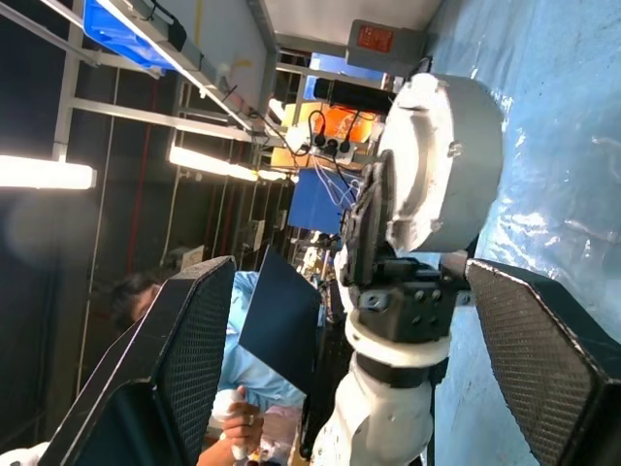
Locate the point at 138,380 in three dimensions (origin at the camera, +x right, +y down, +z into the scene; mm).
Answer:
(-26, 22, 58)

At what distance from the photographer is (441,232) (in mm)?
143

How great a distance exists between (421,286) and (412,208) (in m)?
0.050

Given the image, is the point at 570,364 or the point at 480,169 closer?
the point at 570,364

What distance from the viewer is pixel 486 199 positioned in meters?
0.130

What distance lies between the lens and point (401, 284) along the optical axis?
0.191 meters

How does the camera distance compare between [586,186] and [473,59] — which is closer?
[586,186]

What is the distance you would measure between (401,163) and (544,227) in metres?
0.132

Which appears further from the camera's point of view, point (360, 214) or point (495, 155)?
point (360, 214)

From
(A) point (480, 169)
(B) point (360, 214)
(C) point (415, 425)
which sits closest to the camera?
(A) point (480, 169)

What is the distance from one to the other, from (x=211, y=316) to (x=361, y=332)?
0.136m

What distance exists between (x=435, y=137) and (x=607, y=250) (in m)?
0.112

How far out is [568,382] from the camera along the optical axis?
6.4 centimetres

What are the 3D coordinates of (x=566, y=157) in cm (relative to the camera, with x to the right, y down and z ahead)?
(15.5, -4.7, 22.5)

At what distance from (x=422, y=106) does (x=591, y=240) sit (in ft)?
0.390

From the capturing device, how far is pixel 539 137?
0.258m

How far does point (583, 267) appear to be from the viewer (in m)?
0.187

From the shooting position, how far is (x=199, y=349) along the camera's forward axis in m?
0.075

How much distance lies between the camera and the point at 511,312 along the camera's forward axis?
81mm

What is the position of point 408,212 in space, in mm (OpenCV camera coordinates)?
(43, -10, 160)

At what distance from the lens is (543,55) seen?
27.8 centimetres

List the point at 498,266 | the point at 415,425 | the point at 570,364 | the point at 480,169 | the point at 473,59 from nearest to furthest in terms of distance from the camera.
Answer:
the point at 570,364 → the point at 498,266 → the point at 480,169 → the point at 415,425 → the point at 473,59

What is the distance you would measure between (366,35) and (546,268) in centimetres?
73.7
